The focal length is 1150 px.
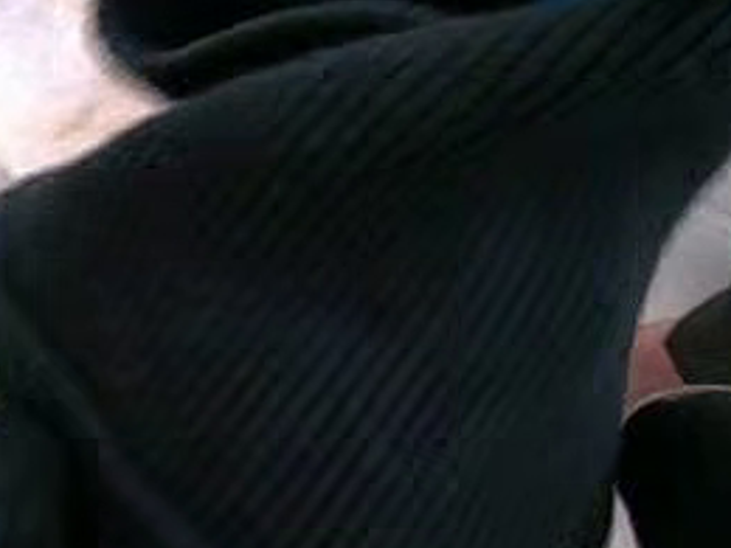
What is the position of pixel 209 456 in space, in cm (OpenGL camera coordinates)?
(-1.2, -1.4, -8.4)

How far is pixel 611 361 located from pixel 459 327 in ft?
0.052

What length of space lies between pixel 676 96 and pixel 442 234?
0.017 meters

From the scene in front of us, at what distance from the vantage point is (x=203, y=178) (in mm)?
82

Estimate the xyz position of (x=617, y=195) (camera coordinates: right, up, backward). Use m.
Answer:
(0.017, 0.005, -0.079)

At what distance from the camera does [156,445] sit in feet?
0.281

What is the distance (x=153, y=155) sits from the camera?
0.085m

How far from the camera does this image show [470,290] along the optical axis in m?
0.080

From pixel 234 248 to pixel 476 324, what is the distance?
18 millimetres

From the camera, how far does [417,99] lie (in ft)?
0.244

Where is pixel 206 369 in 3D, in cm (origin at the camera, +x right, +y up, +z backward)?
(-1.2, -0.7, -8.4)

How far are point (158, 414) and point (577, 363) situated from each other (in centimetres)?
3.2

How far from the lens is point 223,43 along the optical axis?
0.315 ft

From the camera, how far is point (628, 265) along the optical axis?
0.085 meters

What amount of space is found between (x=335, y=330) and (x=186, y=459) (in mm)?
16

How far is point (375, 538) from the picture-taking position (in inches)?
3.37

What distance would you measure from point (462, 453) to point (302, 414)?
0.043ft

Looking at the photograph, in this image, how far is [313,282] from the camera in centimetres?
8.0
